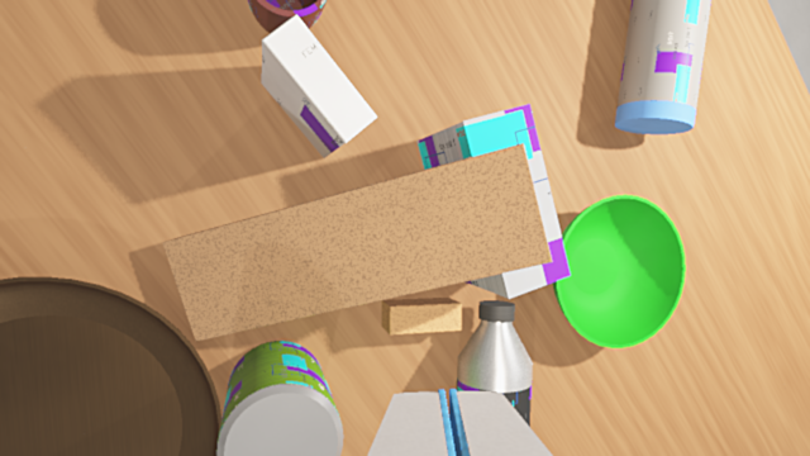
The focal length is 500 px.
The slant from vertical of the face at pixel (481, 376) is 45°.
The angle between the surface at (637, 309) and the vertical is 38°.
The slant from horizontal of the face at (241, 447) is 0°.
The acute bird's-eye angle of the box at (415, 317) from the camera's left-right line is 1°.
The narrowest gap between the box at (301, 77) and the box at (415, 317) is 0.127 m.
